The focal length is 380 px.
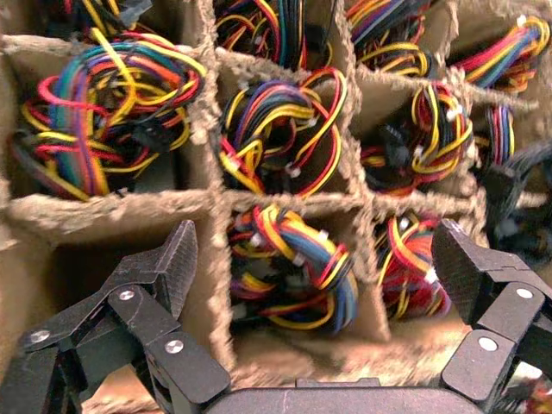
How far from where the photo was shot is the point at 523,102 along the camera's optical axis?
0.305m

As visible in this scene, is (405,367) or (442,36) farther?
(442,36)

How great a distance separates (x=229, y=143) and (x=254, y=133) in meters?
0.016

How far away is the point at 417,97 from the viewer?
255 mm

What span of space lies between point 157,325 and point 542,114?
34.0cm

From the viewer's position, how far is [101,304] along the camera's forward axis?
98 millimetres

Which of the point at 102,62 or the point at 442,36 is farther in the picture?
the point at 442,36

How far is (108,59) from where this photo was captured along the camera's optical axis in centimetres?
18.5

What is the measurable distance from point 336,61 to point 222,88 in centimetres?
7.6

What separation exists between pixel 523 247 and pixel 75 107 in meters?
0.325

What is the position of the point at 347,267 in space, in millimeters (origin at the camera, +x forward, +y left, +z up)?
(211, -40, -34)

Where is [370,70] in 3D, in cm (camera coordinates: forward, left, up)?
(25.7, -6.5, 9.4)

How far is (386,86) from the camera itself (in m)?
0.249

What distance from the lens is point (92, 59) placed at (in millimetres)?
183

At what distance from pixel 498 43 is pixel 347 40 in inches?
5.10

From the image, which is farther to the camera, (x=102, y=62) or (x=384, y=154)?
(x=384, y=154)

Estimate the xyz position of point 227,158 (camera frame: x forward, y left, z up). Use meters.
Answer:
(0.208, 0.026, 0.027)

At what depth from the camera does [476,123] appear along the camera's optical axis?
0.280 meters

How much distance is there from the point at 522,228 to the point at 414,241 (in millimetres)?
133

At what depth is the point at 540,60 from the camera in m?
0.295

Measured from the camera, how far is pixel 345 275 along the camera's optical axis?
212 millimetres
